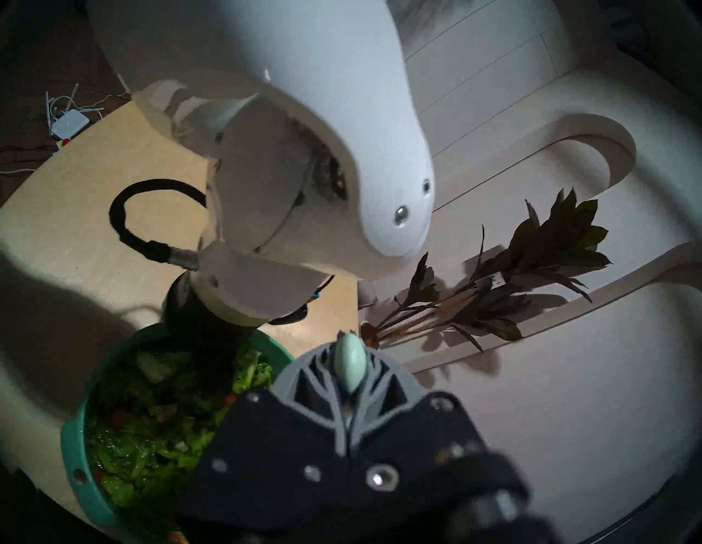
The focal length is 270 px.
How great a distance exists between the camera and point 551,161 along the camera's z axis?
1712 mm

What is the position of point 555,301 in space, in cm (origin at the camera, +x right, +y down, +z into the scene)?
(96.6, 13.6, 113.7)

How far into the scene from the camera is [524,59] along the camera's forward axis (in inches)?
65.65

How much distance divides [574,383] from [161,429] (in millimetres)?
1537

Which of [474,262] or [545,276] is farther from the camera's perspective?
[474,262]

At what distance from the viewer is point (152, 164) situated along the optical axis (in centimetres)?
36.5

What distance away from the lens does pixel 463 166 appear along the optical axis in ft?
6.705

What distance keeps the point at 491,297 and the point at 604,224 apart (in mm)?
698

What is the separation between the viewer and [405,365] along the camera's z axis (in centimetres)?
156.3

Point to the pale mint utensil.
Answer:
(350, 366)

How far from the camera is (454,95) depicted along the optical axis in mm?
1948

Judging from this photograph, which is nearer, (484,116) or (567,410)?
(567,410)

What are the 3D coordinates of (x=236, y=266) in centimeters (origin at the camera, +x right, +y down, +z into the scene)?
(-5.9, -0.3, 13.8)

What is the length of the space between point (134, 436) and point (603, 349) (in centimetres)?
163.3

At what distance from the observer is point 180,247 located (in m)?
0.352

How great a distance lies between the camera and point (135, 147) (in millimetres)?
351

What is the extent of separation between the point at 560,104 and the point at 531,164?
0.518m

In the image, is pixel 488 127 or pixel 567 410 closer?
pixel 567 410
